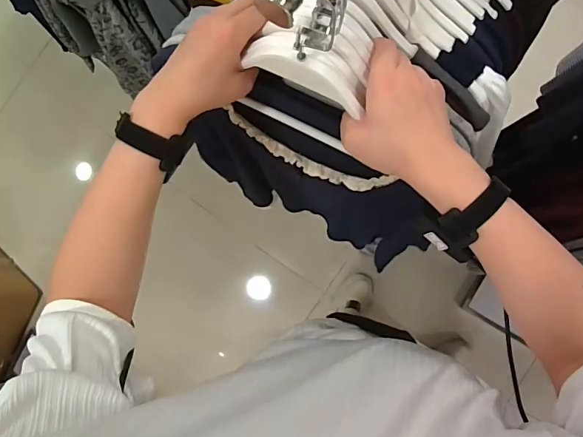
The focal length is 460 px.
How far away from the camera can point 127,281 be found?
38.8cm

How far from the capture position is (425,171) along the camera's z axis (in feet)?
1.223

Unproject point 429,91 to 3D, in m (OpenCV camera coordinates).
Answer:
(0.126, -0.113, 0.390)

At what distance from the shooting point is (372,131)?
1.286 feet

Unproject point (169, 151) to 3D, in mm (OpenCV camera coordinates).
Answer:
(-111, -60, 403)

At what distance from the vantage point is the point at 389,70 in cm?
37.9

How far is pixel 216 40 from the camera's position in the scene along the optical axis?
0.385 metres

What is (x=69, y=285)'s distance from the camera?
0.364 metres

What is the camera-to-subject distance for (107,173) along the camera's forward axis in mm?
377

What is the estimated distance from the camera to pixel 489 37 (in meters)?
0.482

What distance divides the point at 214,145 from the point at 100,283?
1.071 ft

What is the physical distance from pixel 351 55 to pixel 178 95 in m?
0.159

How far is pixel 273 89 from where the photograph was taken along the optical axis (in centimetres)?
45.9

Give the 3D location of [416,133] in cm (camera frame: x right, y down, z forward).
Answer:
(10.7, -7.1, 37.4)
